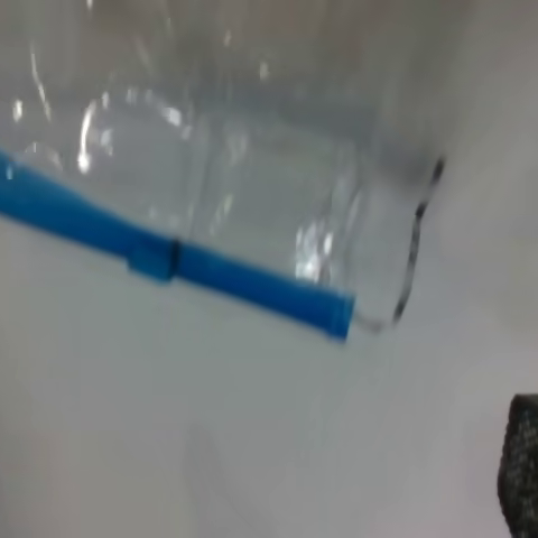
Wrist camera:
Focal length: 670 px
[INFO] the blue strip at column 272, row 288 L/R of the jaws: right
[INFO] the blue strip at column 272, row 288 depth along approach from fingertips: 85 mm
